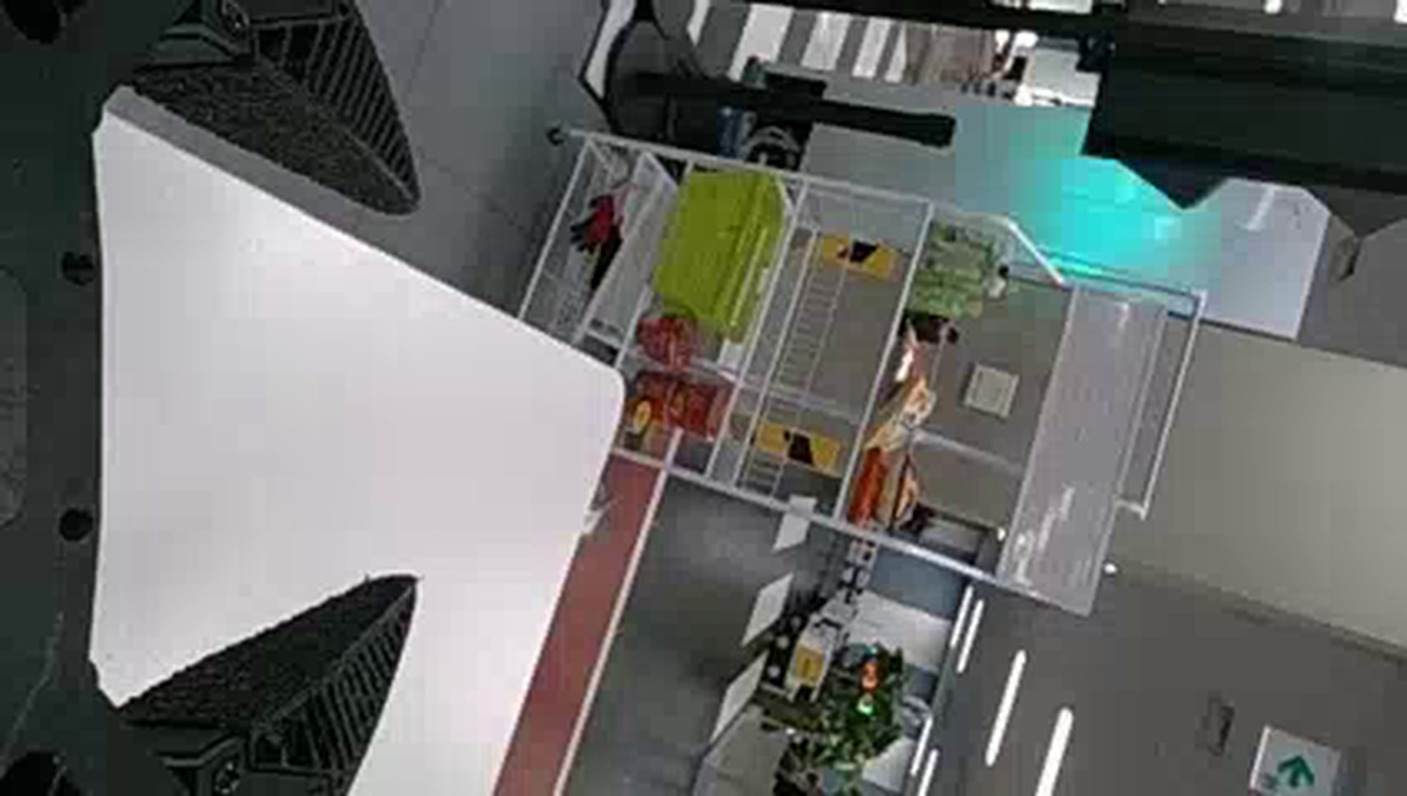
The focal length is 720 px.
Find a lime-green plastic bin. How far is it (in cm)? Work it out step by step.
Location: (718, 250)
Edge pixels: (693, 316), (748, 170)
Apparent span = √((748 - 693)² + (316 - 170)²) = 156 px
True span ≈ 34.8 cm
Depth = focal length · true span / apparent span = 720 · 34.8 / 156 = 160.6 cm
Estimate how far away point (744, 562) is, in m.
5.597
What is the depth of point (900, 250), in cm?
219.3
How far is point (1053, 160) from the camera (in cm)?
215.2
